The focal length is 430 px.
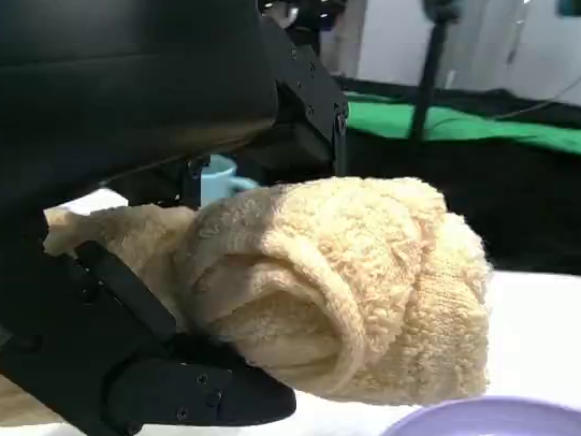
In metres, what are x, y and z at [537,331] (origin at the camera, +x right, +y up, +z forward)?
(0.195, -0.090, 0.331)

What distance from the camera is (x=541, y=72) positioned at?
1.524 meters

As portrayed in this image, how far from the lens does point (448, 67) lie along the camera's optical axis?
1.560 meters

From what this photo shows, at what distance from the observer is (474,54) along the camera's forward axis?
156.4cm

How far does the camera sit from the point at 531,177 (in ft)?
2.099

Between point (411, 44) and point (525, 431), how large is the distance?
1.745 metres

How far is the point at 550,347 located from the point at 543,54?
1545mm

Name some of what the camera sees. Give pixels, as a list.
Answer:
- towel [333, 286]

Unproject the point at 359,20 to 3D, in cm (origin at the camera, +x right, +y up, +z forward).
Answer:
(27.7, 79.9, 173.4)

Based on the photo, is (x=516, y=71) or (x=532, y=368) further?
(x=516, y=71)

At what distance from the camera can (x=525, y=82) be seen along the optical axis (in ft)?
5.081

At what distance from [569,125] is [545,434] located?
77.6 centimetres

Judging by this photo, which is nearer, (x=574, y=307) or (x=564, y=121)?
(x=574, y=307)

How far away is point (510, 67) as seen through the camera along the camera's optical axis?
155.7 cm

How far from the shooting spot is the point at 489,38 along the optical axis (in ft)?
5.072

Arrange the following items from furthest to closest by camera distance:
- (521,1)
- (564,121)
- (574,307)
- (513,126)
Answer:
(521,1), (564,121), (513,126), (574,307)

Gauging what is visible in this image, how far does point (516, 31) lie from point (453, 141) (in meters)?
1.148

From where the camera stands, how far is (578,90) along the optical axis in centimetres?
97.0
